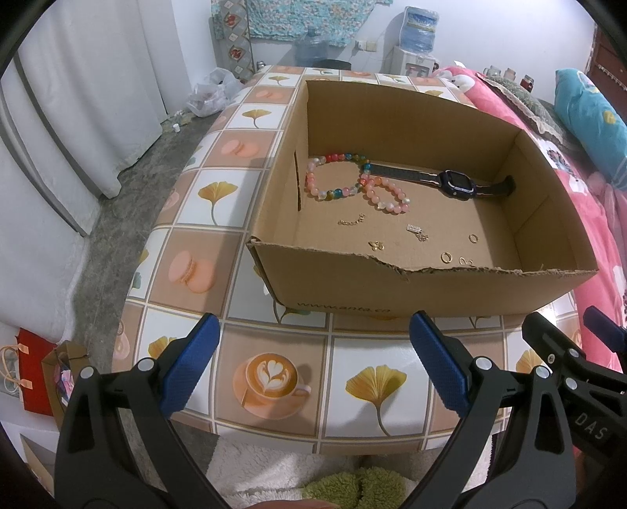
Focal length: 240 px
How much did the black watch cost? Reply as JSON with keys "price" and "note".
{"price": null, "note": "can't tell the price from a photo"}
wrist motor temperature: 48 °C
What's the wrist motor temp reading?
The wrist motor temperature reads 48 °C.
how far is the spot at pixel [352, 329] from the spot at pixel [186, 123] in real life
Report lengths in inches. No need to be exact. Digits only.
64
Report the point-to-point distance between the spot at pixel [262, 227] and the cardboard box located at [431, 290]. Report lengths in inches. No need to be exact. Digits only.
4
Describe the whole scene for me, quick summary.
An open cardboard box sits on a table patterned with ginkgo leaves, macarons and latte art, with beaded bracelets, a black watch and small gold-coloured jewelry inside. A bed with pink bedding and a blue pillow is on the right, and pale curtains hang on the left. A water jug is visible near the back wall.
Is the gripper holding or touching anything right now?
No, the gripper jaws are open and nothing is held between them.
Can you measure the spot at pixel [343, 282] to the tiled table located at [219, 196]? Report lengths in inches. No need to be exact. Digits only.
8
Check: the tiled table located at [219, 196] nearer than 5.4 in to camera? (Y/N)
N.
